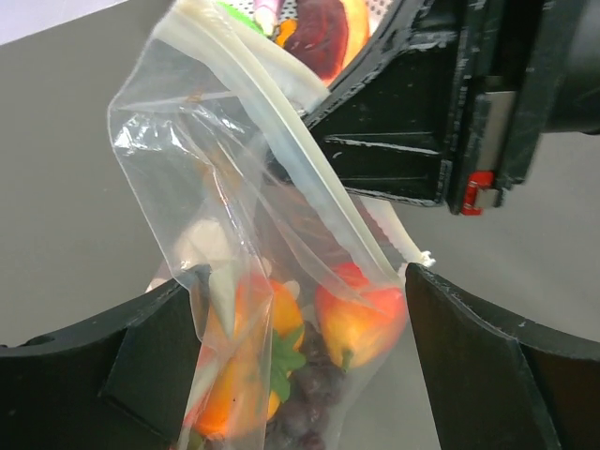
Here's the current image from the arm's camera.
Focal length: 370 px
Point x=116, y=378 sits 0.077 m from the camera.
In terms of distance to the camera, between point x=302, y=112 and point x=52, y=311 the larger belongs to point x=52, y=311.
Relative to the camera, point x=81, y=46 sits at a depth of 0.438 m.
